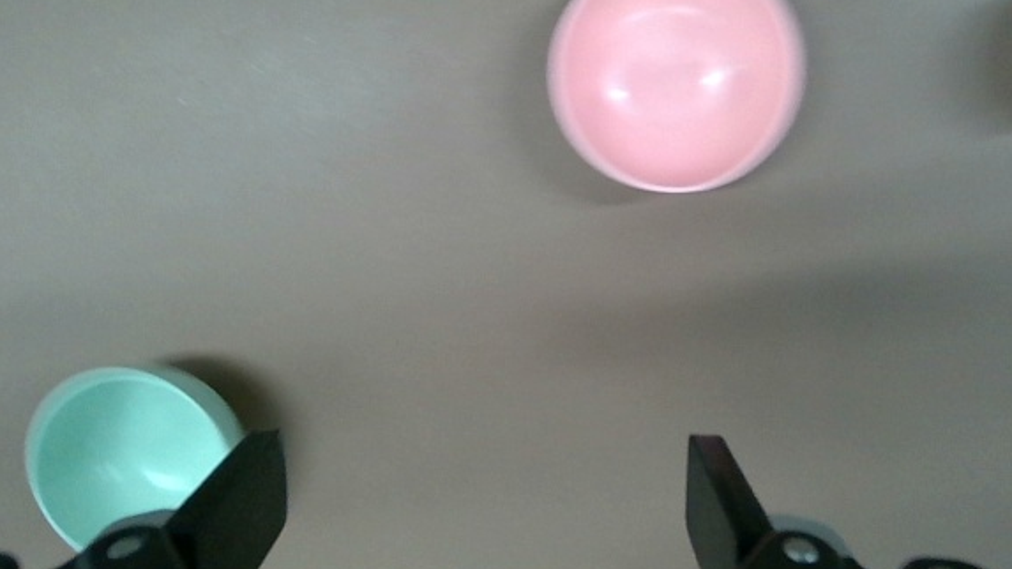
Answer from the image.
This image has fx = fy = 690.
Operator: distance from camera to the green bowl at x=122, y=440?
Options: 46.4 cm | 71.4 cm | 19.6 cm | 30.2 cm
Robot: 46.4 cm
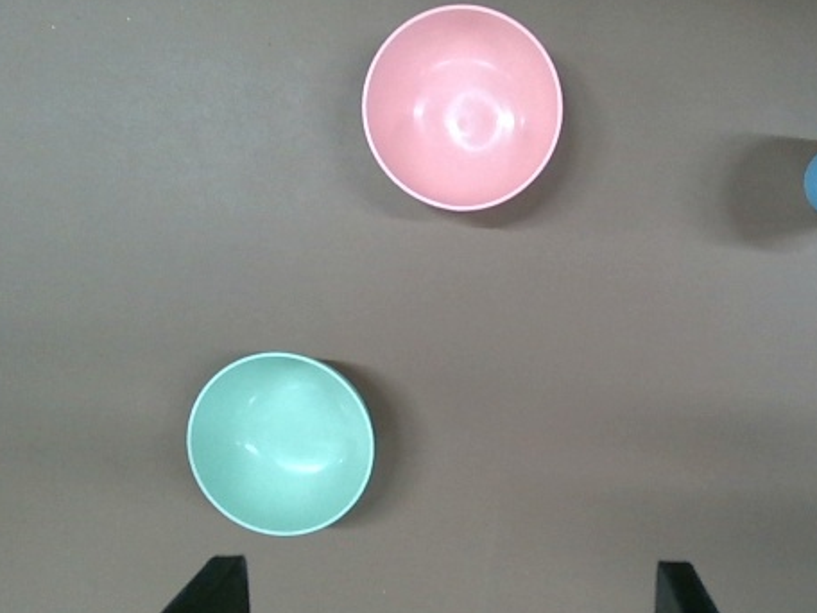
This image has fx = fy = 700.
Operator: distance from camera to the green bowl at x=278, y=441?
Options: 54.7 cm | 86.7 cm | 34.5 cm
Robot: 54.7 cm
